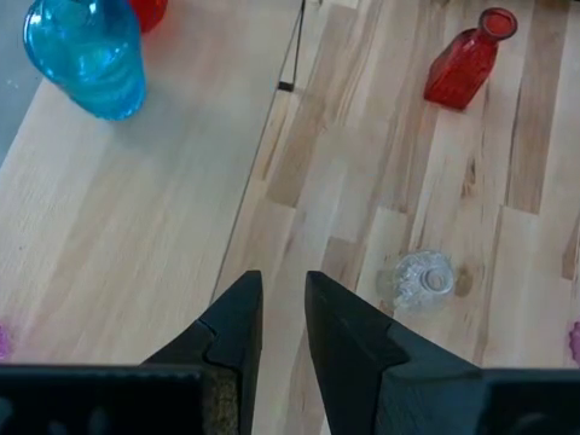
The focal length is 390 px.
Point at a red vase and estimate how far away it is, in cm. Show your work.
Pixel: (460, 68)
Endpoints: (451, 43), (489, 71)
Apparent span = √((489 − 451)² + (71 − 43)²) = 47 px
Physical span ≈ 5.1 cm
Depth = focal length × physical span / apparent span = 390 × 5.1 / 47 = 42.3 cm
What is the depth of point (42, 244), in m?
0.297
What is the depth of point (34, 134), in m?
0.321
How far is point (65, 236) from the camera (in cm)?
29.9
